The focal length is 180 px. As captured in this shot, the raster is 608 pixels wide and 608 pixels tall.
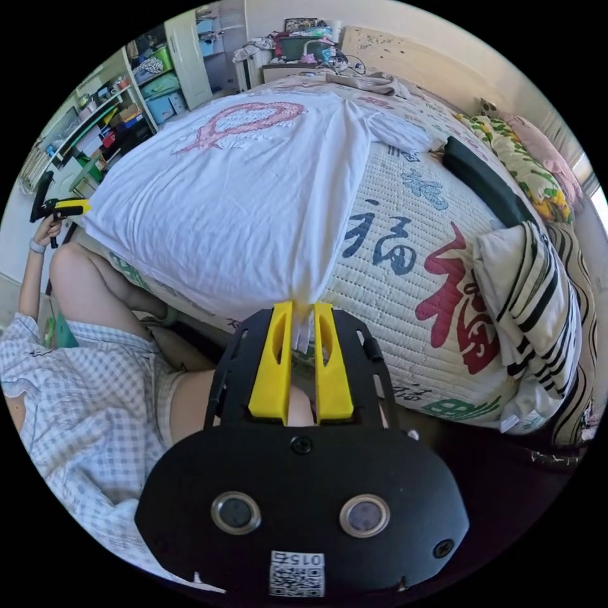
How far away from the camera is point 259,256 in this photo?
0.525 ft

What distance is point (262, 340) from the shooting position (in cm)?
8.7

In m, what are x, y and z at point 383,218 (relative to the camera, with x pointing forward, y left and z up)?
(0.169, -0.086, 0.096)

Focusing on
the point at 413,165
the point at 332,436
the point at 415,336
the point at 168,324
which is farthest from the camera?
the point at 168,324

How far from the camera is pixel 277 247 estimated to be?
0.160 m

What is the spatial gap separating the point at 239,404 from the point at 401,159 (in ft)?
1.148

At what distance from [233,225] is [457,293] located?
10.06 inches

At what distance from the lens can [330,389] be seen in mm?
66

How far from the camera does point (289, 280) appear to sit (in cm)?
15.6

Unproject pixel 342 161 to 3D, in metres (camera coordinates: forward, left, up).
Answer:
(0.189, -0.051, 0.196)

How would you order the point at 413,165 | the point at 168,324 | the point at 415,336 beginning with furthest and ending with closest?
the point at 168,324 → the point at 413,165 → the point at 415,336

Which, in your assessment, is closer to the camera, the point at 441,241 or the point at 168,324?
the point at 441,241

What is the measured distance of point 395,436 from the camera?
4.4 cm

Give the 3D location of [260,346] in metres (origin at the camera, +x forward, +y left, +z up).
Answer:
(0.084, 0.022, -0.019)

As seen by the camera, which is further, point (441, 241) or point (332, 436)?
point (441, 241)

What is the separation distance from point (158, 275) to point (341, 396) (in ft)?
0.864

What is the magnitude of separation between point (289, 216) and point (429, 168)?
261 millimetres

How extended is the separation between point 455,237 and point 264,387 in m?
0.262

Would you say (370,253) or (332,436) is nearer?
(332,436)

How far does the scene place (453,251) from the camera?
16.5 cm

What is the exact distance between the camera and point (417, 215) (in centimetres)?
17.2

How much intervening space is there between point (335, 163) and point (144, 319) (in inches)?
28.02

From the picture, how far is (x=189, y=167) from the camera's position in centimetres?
18.5
